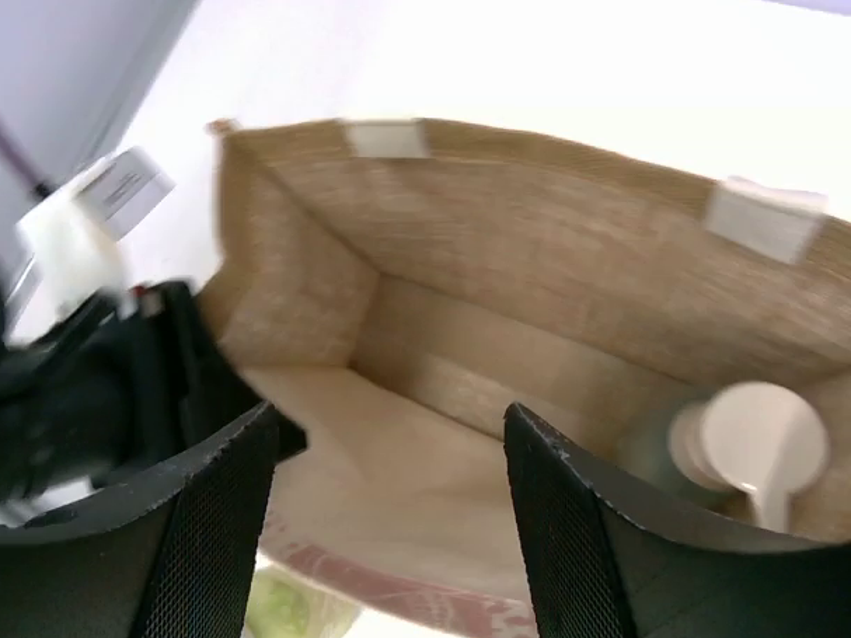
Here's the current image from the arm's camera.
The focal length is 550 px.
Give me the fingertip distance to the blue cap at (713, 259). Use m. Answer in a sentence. I can't find the blue cap in this picture.
Where in the image can you see a white cap? (742, 440)
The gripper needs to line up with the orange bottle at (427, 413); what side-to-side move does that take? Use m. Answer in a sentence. I don't see the orange bottle anywhere in the frame.
